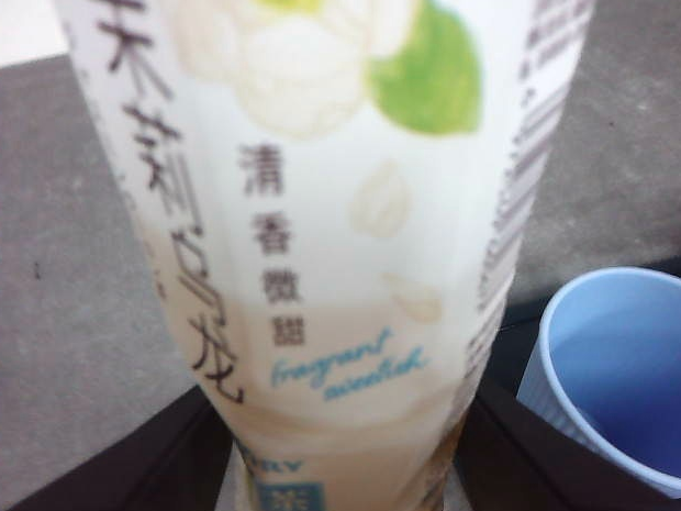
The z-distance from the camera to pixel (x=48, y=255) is 0.345 m.
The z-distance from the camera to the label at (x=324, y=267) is 0.056 m.
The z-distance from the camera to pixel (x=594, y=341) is 0.224 m.
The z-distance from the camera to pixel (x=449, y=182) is 0.052 m.
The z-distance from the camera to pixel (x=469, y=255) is 0.060 m.
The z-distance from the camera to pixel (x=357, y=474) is 0.083 m.
